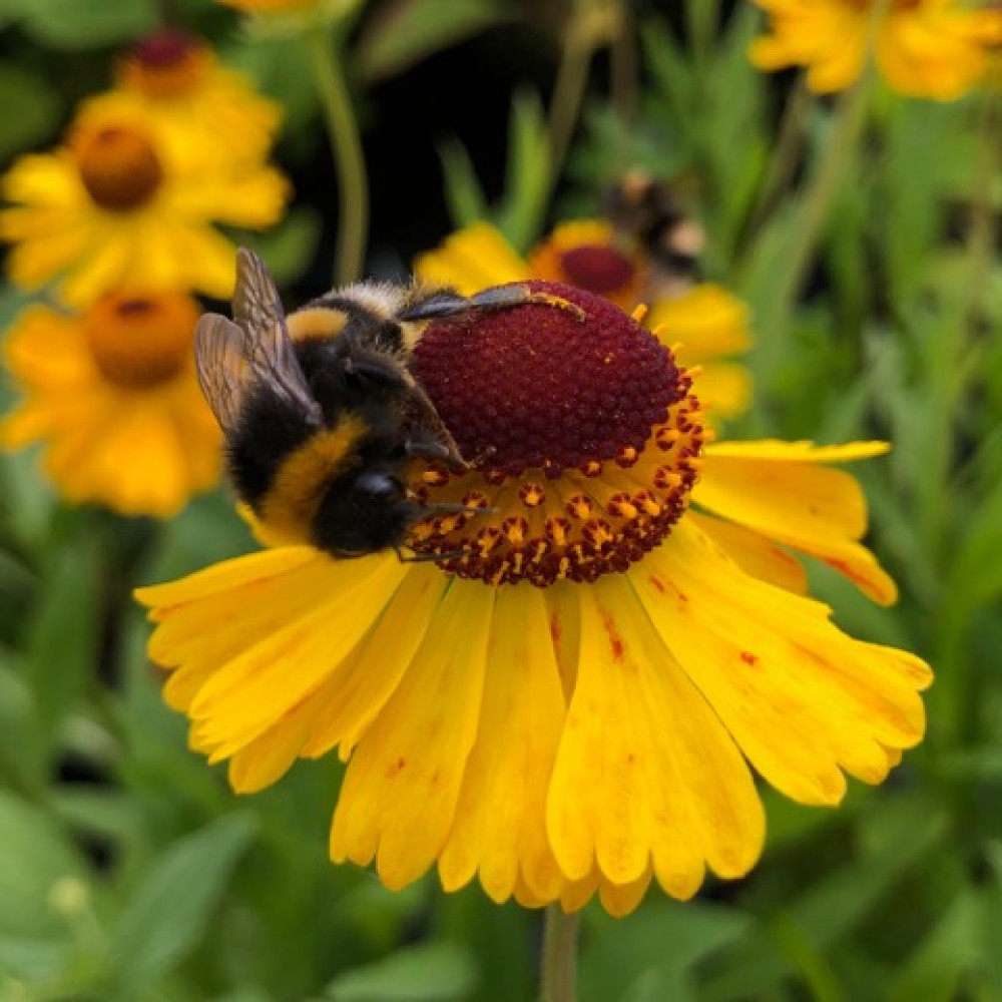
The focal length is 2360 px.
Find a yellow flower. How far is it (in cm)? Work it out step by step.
Pixel: (559, 632)
Edge pixels: (168, 692), (890, 584)
Size in pixels = √((890 - 168)² + (692 - 584)²) = 730 px
Physical size ≈ 4.8 cm
Distance = focal length · physical size / size in pixels = 2360 · 4.8 / 730 = 15.5 cm
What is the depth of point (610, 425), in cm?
15.7
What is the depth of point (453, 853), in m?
0.150
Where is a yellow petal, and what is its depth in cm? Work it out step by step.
Pixel: (511, 760)
Edge pixels: (496, 901), (529, 588)
Size in pixels = √((529 - 496)² + (901 - 588)²) = 315 px
Physical size ≈ 2.0 cm
Distance = focal length · physical size / size in pixels = 2360 · 2.0 / 315 = 15.0 cm
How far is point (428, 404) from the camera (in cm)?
15.3
